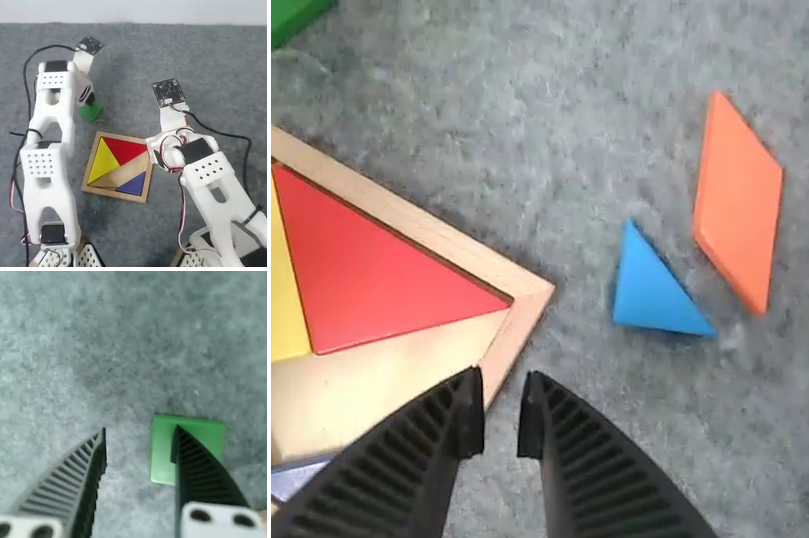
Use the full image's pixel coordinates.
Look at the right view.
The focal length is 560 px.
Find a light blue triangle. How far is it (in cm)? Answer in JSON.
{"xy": [653, 293], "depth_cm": 18.4}
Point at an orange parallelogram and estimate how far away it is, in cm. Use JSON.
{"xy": [741, 198], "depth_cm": 18.3}
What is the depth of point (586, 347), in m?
0.193
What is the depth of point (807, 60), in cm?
19.4
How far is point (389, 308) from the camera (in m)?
0.188
